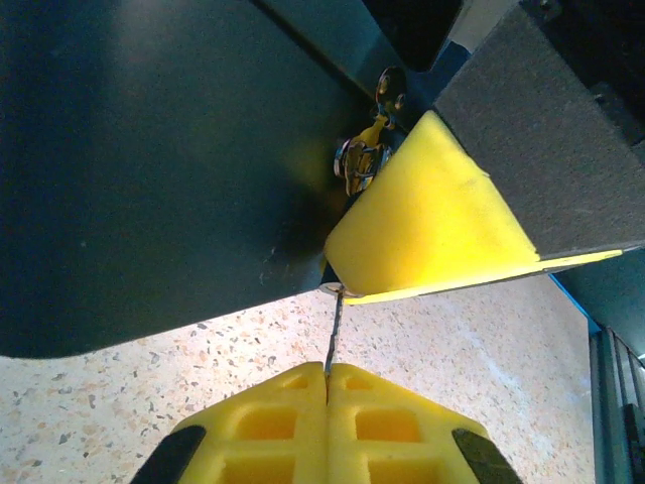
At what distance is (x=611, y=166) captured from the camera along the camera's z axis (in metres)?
0.063

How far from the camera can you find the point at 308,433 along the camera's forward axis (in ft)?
0.207

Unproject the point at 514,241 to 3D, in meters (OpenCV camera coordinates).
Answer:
(0.036, 0.000, 0.074)

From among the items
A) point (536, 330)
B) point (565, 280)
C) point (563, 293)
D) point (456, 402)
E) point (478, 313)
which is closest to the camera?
point (456, 402)

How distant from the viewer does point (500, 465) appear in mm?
55

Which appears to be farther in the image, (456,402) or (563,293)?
(563,293)

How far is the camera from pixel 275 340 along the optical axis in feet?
0.667

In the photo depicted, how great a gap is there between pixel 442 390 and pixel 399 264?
0.213 metres

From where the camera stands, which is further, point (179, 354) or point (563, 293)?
point (563, 293)

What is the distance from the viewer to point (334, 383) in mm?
78

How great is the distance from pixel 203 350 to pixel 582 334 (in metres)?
0.547

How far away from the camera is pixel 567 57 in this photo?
63 millimetres

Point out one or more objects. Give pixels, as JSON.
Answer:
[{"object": "key", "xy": [334, 334]}, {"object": "dark box", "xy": [152, 151]}, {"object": "padlock", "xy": [360, 162]}]

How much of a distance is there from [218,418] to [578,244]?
0.230ft

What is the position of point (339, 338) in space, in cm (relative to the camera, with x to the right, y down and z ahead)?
(1.0, 5.8, 23.4)

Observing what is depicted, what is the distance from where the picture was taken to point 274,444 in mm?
60

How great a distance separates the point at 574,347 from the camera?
0.481 meters

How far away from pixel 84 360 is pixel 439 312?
0.264m
